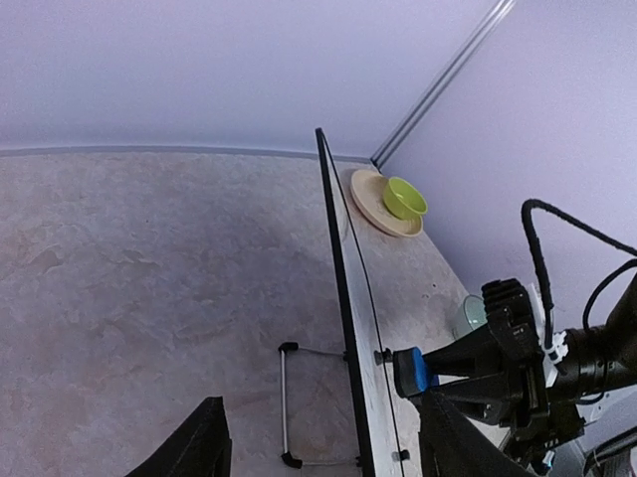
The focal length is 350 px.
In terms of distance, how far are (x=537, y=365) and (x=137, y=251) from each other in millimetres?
435

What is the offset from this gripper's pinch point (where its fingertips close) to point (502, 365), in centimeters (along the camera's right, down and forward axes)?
(14.2, 4.8, 14.4)

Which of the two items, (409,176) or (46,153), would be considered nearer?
(46,153)

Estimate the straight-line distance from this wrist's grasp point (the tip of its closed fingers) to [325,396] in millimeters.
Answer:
350

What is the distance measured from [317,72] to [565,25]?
60.0cm

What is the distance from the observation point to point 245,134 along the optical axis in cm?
66.2

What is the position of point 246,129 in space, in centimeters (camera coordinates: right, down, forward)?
(-14.2, -21.4, 65.4)

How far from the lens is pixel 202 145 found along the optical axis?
62.7cm

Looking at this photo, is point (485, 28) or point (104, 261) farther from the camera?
point (485, 28)

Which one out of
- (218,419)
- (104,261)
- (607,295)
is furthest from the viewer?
(607,295)

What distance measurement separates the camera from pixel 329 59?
1.993 ft

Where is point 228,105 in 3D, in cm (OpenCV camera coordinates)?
(-16.3, -23.9, 58.4)

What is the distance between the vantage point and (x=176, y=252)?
434 mm

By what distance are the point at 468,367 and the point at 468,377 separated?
0.045 feet

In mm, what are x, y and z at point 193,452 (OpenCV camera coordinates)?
(-29, 48, 66)

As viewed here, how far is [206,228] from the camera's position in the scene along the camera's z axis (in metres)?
0.487

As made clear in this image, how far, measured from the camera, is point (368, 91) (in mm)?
740

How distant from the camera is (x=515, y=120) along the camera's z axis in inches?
27.93

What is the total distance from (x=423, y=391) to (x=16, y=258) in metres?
0.437

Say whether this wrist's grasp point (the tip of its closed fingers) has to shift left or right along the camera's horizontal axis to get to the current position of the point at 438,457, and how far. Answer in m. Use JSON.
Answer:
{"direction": "right", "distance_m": 0.030}

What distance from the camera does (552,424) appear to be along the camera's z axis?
0.486 meters

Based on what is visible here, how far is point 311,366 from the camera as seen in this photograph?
1.419ft

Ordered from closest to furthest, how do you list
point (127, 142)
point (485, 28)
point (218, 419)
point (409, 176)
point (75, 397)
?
point (218, 419) → point (75, 397) → point (127, 142) → point (485, 28) → point (409, 176)

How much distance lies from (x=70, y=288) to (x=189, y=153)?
32.7 centimetres

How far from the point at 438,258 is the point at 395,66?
0.454 m

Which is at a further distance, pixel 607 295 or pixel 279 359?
pixel 607 295

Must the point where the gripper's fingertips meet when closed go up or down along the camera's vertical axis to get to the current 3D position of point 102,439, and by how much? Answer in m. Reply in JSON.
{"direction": "down", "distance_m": 0.137}
